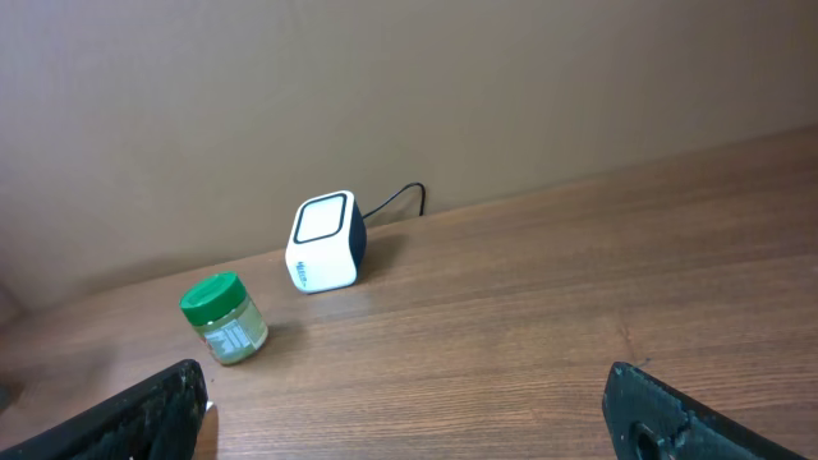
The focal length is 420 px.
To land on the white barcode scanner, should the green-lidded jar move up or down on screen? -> Up.
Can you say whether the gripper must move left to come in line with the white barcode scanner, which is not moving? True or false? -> True.
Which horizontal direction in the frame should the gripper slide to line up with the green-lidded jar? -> Left.
